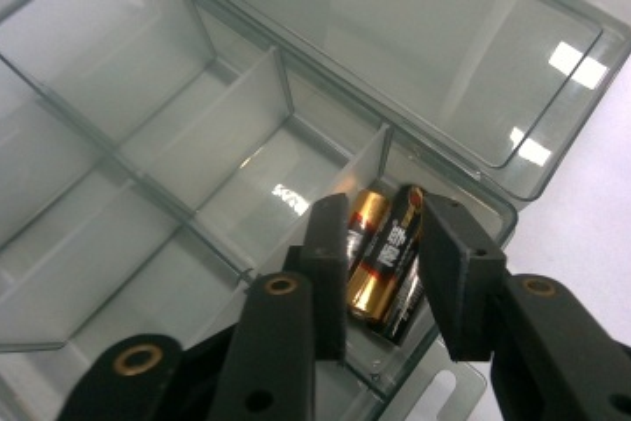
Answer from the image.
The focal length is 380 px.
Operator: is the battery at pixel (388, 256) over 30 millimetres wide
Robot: No.
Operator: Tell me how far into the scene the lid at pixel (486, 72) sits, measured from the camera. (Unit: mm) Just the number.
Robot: 174
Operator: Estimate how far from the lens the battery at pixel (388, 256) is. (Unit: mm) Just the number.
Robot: 134
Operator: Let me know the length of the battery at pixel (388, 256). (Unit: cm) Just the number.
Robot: 5.1
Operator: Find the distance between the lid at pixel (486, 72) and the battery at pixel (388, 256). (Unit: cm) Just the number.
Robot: 10.1
